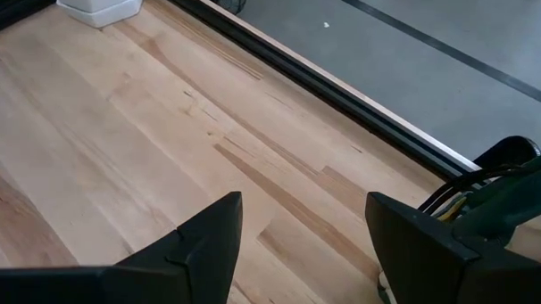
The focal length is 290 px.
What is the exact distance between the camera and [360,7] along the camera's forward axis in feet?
5.730

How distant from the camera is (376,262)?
11.02 inches

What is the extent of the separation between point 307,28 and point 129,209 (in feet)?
5.310

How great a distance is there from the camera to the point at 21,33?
0.453 meters

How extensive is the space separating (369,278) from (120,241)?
0.829 feet

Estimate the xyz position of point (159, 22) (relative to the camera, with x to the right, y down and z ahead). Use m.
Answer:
(-0.174, -0.203, 0.456)

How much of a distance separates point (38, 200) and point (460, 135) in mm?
1503

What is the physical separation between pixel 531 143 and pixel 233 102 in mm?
335

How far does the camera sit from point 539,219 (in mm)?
170

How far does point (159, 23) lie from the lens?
1.494ft

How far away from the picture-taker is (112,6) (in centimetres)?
43.9

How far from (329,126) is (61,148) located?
328mm

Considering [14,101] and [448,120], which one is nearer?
[14,101]

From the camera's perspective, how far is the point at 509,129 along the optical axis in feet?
4.272

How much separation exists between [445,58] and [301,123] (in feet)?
5.135

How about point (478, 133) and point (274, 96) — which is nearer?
point (274, 96)

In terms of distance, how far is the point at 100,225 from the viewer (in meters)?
0.310

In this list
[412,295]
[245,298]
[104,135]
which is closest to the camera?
[412,295]

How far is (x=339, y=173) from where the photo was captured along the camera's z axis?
32.6 centimetres

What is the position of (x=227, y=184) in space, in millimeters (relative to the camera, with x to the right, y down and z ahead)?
(-48, 37, 326)

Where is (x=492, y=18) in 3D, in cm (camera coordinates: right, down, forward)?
(133.8, -80.8, 166.6)

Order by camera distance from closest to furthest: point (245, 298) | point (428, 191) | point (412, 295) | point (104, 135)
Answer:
point (412, 295) → point (245, 298) → point (428, 191) → point (104, 135)

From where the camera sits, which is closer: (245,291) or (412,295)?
(412,295)
